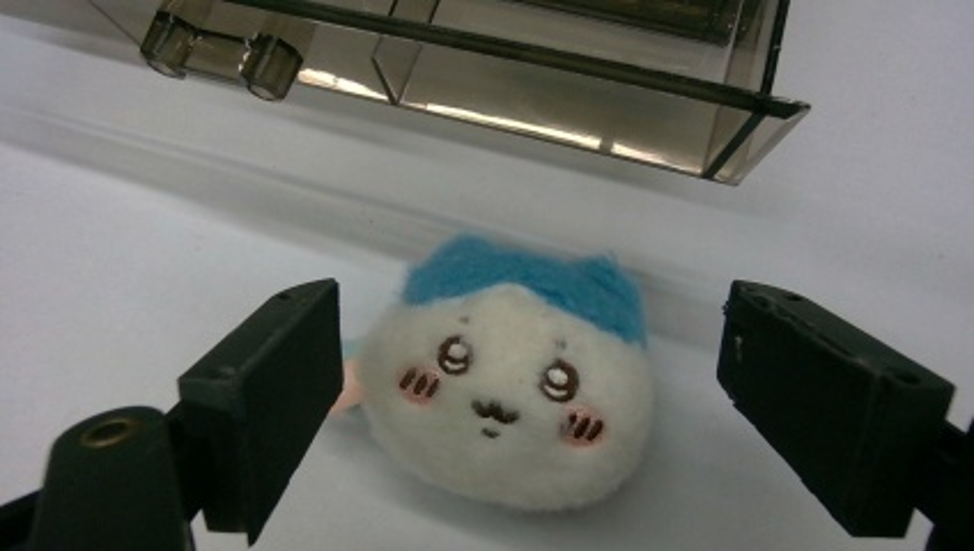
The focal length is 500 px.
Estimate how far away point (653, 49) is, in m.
0.15
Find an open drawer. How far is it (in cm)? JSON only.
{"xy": [483, 70], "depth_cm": 9.2}
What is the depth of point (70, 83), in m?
0.17
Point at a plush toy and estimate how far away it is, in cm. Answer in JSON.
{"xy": [518, 379], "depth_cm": 9.3}
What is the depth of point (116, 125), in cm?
16.1
